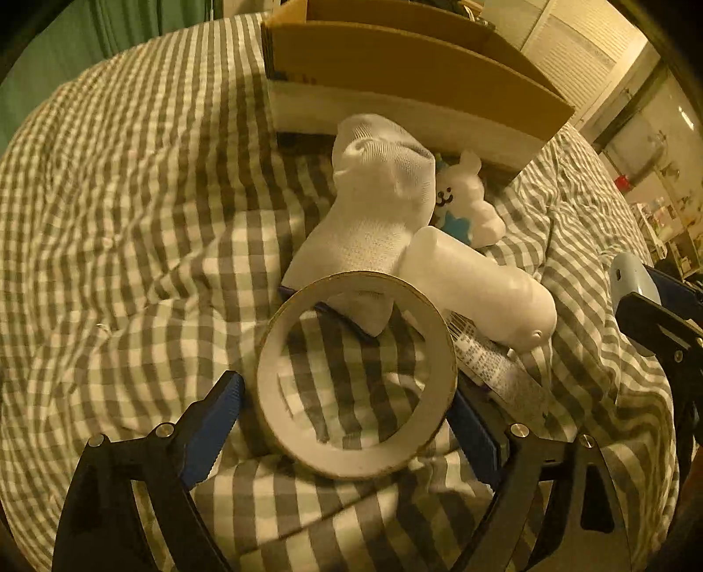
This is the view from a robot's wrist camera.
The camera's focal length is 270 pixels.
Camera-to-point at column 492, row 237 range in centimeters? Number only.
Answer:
15.4
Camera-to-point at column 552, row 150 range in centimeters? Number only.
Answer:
26.9
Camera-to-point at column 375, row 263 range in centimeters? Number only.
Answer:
12.2
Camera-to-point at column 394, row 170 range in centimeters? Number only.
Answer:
10.9
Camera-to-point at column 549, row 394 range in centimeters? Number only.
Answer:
13.1
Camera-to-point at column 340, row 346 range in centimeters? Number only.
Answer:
13.6
